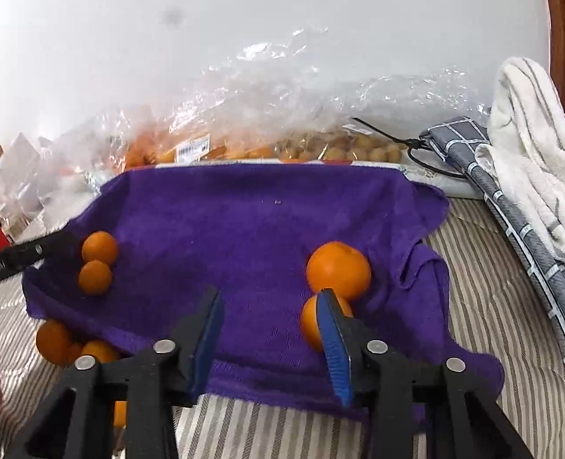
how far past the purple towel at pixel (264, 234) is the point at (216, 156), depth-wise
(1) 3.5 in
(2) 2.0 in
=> 1
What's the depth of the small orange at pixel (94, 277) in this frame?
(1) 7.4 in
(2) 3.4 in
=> 1
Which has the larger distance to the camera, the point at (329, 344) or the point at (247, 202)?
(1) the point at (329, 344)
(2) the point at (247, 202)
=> 2
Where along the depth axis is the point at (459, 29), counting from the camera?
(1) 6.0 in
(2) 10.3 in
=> 2
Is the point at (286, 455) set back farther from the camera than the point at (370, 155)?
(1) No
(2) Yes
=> 1
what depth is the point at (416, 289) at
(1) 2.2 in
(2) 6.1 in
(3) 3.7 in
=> 2
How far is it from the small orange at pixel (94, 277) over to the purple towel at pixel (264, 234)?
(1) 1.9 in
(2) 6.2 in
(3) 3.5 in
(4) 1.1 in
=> 2
